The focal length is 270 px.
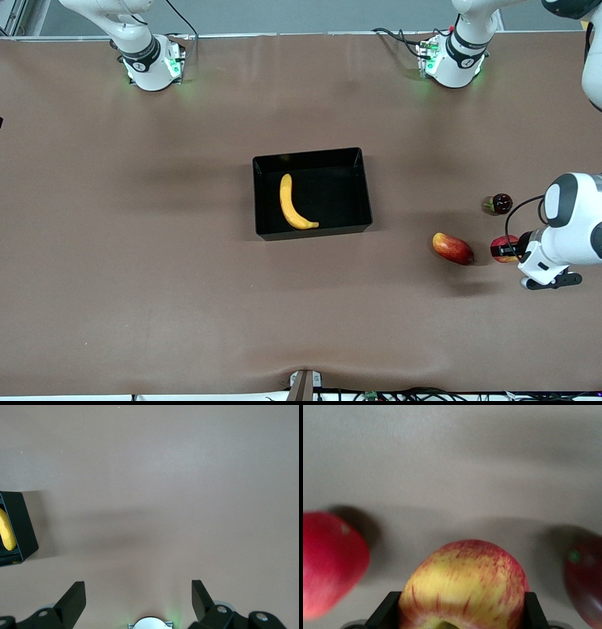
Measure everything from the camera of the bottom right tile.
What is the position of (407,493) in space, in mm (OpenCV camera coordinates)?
(-36, -19, 222)

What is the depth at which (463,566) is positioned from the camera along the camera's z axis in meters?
0.129

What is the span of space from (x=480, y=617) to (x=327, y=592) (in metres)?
0.123

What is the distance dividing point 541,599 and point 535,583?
1.7 cm

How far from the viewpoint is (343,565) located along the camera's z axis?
193 millimetres

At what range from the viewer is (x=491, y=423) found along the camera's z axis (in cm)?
19.3

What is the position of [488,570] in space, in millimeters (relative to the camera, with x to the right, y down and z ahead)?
(18, 26, 129)

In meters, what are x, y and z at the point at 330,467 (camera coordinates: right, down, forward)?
(-0.099, -0.040, 0.225)

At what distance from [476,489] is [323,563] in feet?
0.392

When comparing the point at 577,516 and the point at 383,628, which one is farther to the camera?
the point at 577,516

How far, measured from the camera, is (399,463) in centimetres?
21.5

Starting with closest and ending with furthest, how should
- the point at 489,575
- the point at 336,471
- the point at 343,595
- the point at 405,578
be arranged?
the point at 489,575
the point at 343,595
the point at 336,471
the point at 405,578

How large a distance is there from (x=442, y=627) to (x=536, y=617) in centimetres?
4.6

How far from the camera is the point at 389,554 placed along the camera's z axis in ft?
0.797

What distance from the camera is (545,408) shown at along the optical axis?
183 millimetres

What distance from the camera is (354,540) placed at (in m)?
0.206

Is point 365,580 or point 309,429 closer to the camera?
point 309,429

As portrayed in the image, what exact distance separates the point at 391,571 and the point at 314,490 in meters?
0.095

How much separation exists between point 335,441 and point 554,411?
0.169 metres

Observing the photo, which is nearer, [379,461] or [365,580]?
[379,461]

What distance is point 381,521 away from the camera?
0.233 metres

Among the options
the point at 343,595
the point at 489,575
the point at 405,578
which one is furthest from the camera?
the point at 405,578

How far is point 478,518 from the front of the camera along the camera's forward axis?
0.219 metres
